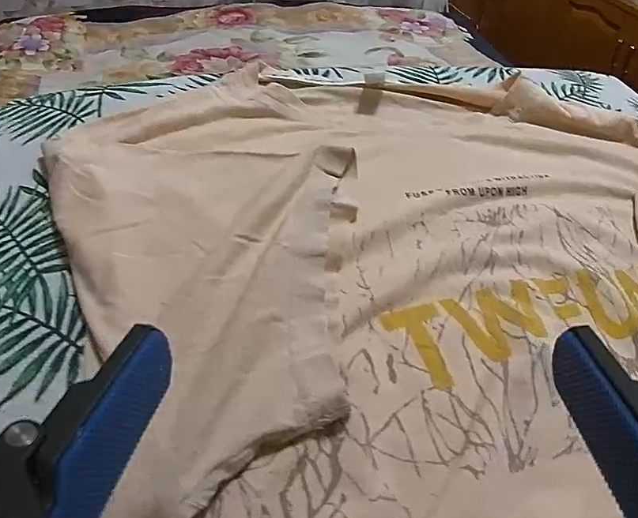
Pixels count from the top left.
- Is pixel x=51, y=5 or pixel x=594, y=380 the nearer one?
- Pixel x=594, y=380.
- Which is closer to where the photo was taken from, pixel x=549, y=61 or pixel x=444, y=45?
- Pixel x=444, y=45.
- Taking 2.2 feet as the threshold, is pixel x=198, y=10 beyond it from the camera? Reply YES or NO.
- YES.
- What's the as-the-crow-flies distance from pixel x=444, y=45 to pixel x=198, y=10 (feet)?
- 2.4 feet.
